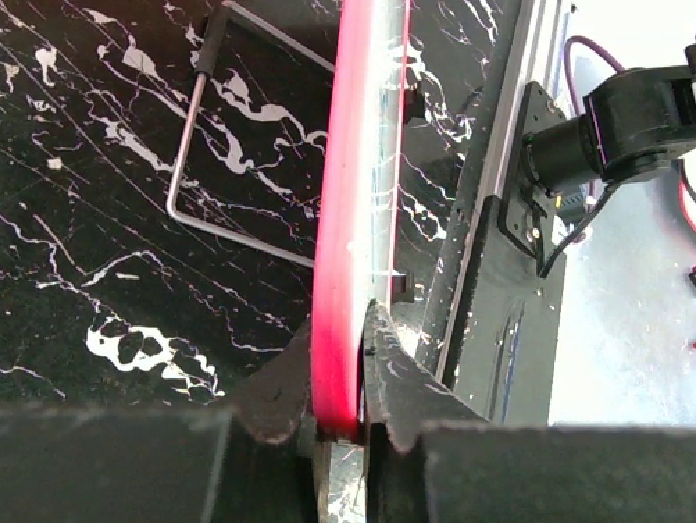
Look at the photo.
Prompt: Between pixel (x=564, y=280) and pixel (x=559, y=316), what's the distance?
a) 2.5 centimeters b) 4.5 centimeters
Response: b) 4.5 centimeters

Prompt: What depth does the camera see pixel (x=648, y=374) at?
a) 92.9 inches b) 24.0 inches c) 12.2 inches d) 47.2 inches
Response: b) 24.0 inches

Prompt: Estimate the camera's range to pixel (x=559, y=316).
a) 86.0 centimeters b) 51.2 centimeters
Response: b) 51.2 centimeters

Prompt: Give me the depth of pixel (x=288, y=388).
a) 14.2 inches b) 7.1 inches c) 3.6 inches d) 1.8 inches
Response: c) 3.6 inches

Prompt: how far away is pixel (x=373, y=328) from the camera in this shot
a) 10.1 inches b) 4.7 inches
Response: b) 4.7 inches

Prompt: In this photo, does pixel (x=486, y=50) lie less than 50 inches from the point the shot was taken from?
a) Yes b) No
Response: a) Yes

